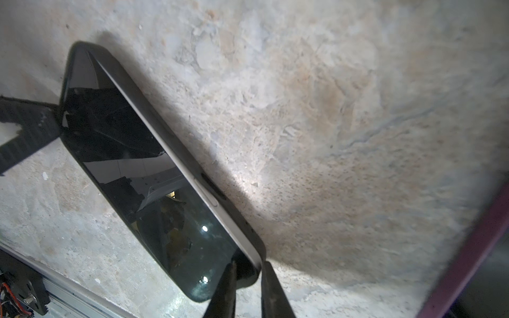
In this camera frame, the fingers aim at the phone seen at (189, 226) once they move up.
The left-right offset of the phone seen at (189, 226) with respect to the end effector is 3.1 cm to the left.
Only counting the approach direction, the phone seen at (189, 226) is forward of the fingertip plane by 1.8 cm.
